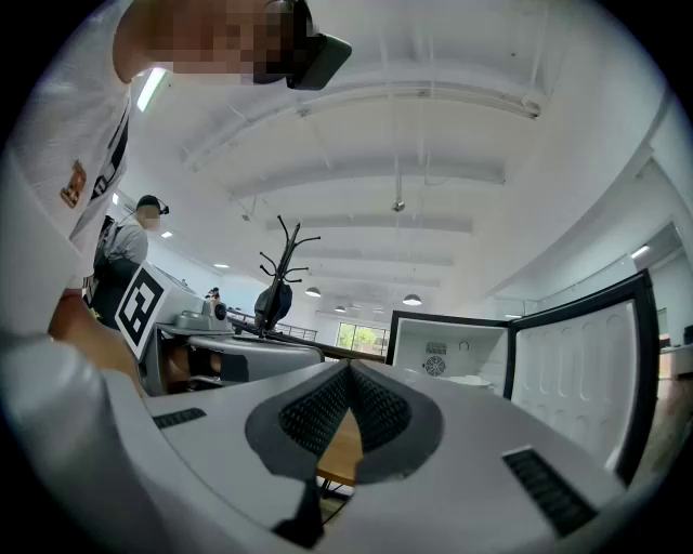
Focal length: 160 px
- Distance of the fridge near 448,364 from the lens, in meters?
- Close to 0.650 meters.
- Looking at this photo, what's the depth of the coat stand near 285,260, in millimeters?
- I'd say 1277 millimeters.
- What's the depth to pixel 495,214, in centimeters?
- The camera is 288.4 centimeters from pixel 495,214.
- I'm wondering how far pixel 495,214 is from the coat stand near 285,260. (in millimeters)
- It comes to 4414 millimeters.
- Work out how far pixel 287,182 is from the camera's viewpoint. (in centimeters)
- 360.4 centimeters from the camera.
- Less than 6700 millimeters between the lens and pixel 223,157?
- Yes.
